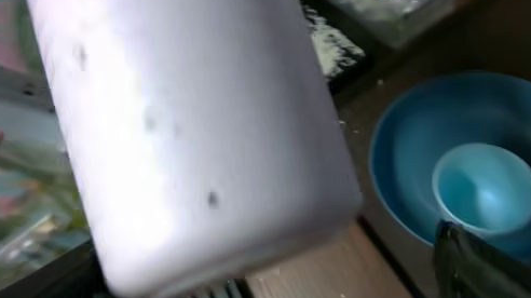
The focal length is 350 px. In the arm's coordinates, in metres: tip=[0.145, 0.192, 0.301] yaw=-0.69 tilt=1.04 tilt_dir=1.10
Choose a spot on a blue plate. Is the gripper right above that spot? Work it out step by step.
Blue plate: at (487, 107)
Where the gripper would land: (275, 254)
Gap right in the image ~ 0.145 m
Gap up in the image ~ 0.209 m
Image right, in the arm's axes = (cos(yaw), sin(yaw)) = (cos(-0.69), sin(-0.69)) = (0.771, -0.637)
Image up, in the arm's axes = (-sin(yaw), cos(yaw)) = (0.637, 0.771)
Move = gap right * image right + gap up * image up = 0.145 * (0.771, -0.637) + 0.209 * (0.637, 0.771) = (0.245, 0.069) m
Goal = tip + move = (0.145, 0.192) + (0.245, 0.069) = (0.390, 0.261) m
Distance to move = sqrt(0.245**2 + 0.069**2) = 0.255 m
Lined up (within 0.02 m)? 0.255 >= 0.02, so no
